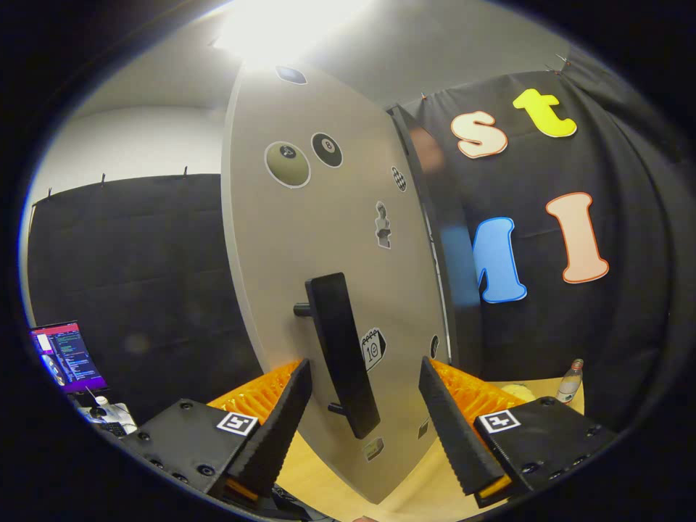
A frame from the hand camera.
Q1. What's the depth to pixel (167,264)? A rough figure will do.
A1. 91 cm

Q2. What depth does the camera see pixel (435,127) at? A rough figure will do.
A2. 67 cm

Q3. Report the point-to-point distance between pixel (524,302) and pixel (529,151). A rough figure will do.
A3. 52 cm

